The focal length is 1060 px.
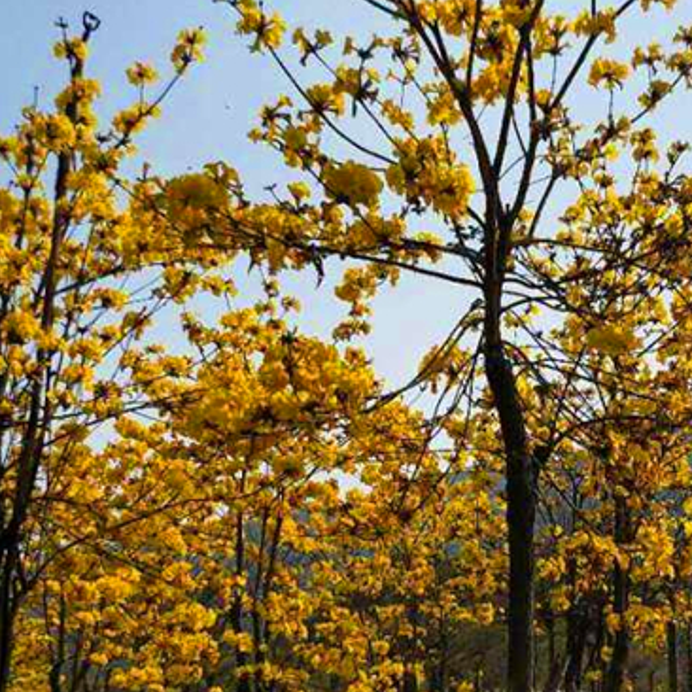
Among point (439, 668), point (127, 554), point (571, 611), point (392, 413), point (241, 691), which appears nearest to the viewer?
point (392, 413)

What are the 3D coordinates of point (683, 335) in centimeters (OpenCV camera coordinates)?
(145, -5, 442)

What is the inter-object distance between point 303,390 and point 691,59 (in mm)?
2123

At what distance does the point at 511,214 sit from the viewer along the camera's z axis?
407 centimetres

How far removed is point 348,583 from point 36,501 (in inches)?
228

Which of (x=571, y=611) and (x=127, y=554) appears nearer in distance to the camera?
(x=571, y=611)

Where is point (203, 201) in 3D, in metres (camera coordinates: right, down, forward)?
(-0.46, -0.47, 3.58)

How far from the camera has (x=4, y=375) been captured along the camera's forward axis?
5.86m

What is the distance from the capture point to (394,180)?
356cm

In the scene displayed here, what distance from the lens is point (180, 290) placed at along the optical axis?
242 inches

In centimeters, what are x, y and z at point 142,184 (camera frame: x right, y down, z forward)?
(-70, -56, 387)

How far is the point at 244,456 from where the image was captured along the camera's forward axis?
3721 millimetres

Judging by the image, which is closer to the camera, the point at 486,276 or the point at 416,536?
the point at 486,276

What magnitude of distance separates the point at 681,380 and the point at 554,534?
3.83 metres

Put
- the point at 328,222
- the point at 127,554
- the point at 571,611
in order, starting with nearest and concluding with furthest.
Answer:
the point at 328,222 < the point at 571,611 < the point at 127,554

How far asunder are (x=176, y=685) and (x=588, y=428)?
634cm

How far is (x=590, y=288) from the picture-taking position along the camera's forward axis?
4.13 meters

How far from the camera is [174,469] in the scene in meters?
4.87

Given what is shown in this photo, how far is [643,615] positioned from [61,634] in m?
4.75

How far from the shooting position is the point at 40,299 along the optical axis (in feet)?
20.4

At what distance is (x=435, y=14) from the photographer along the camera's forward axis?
13.2 feet

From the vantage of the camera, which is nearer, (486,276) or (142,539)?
(486,276)

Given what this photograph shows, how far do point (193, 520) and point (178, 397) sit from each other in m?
2.09
